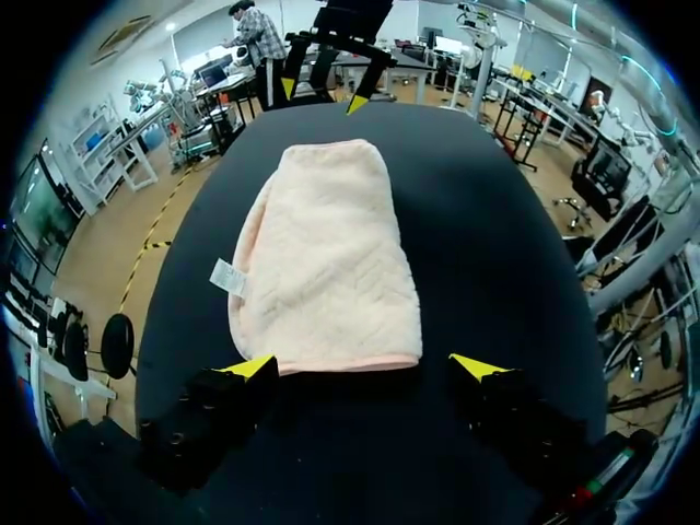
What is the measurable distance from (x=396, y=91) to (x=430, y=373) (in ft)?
12.40

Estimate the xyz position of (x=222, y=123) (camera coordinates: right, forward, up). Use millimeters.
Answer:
(-1212, 1493, 1311)

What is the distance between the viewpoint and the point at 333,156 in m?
0.32

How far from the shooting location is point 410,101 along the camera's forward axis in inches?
96.43

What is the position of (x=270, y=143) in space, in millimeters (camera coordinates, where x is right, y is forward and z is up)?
(-191, 424, 274)

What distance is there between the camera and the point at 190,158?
158.4 centimetres

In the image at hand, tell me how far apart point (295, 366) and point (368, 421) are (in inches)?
3.30

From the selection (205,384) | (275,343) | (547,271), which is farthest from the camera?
(547,271)

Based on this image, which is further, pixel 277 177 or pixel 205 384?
pixel 277 177

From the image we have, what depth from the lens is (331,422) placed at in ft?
0.58

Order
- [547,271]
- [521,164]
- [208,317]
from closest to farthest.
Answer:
1. [208,317]
2. [547,271]
3. [521,164]

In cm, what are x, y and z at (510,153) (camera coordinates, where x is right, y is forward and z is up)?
(161.1, 185.0, 123.9)

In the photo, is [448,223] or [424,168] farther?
[424,168]

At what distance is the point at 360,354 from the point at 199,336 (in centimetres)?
18.9

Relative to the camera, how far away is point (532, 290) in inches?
9.67

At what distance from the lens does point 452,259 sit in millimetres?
269

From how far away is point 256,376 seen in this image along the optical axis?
0.08 meters

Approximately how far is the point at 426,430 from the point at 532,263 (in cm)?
26.4

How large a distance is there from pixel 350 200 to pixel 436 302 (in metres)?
0.16

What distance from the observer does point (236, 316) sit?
0.715ft

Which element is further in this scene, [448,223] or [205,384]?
[448,223]

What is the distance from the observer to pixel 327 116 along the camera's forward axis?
19.42 inches

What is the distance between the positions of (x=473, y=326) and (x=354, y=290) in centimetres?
13.5
